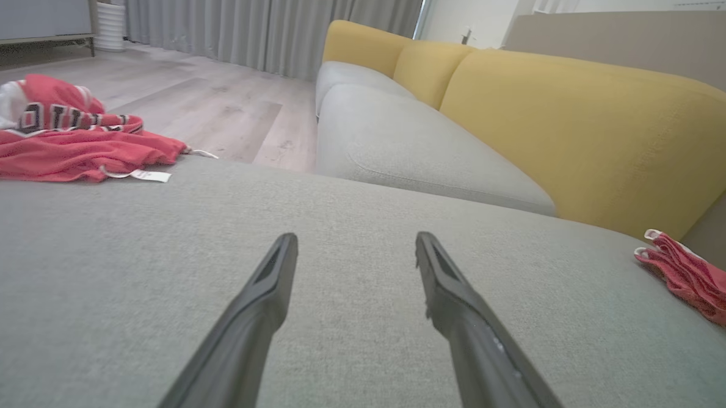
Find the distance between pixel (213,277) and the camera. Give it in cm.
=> It's roughly 21.0 cm from the lens.
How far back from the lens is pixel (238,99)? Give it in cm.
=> Estimated at 207.7 cm.
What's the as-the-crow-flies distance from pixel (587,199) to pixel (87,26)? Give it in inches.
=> Around 123.9 in, point to point.
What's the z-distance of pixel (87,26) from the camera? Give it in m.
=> Maybe 2.061 m.
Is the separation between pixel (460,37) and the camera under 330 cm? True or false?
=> true
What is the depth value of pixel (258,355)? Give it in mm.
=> The depth is 67 mm.
